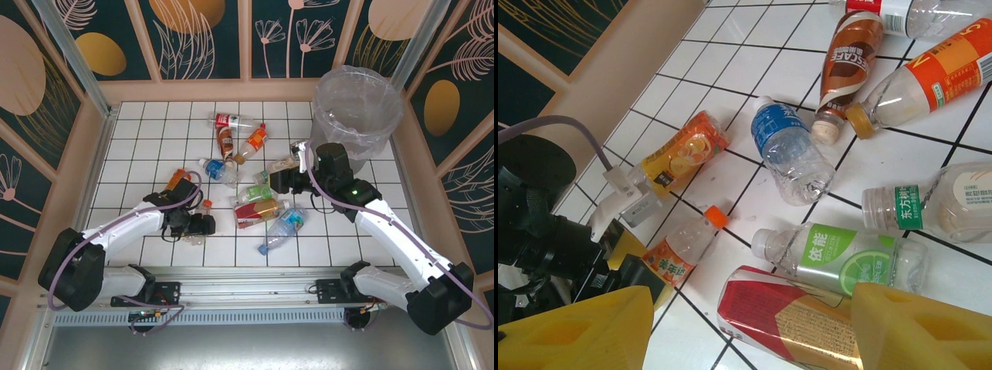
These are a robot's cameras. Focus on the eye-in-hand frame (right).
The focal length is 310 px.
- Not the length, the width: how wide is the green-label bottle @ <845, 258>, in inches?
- ~2.1 in
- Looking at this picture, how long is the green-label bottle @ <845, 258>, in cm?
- ~16.0 cm
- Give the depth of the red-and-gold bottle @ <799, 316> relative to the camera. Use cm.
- ~24.5 cm
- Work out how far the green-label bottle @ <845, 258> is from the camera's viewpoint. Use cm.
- ~25.6 cm
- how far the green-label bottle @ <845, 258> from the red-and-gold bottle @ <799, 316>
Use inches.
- ~2.4 in
